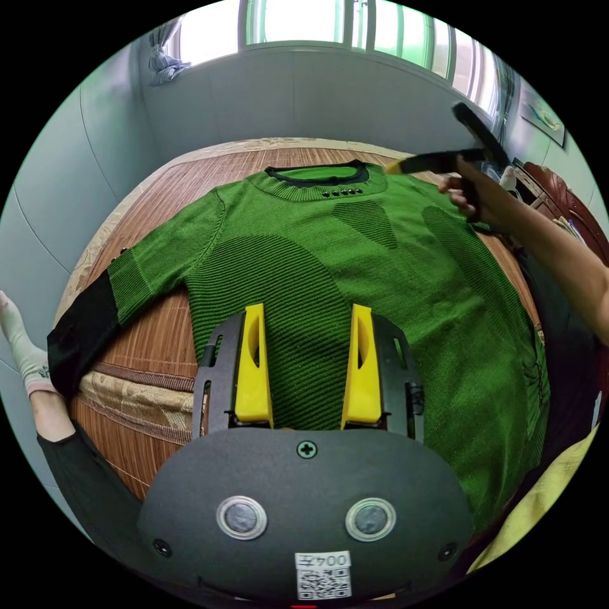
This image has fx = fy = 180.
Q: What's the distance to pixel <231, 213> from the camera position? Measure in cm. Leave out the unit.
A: 24.6
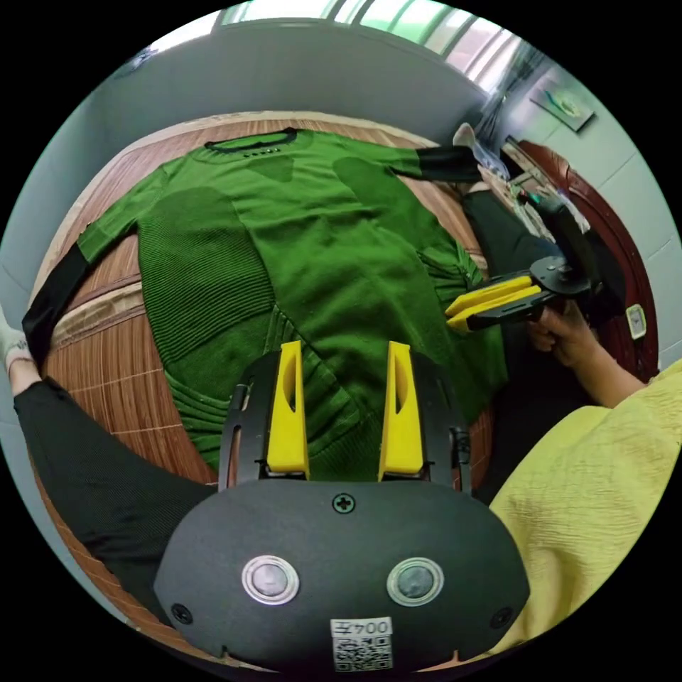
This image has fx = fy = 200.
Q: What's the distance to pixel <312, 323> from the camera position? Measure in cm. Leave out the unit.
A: 20.8
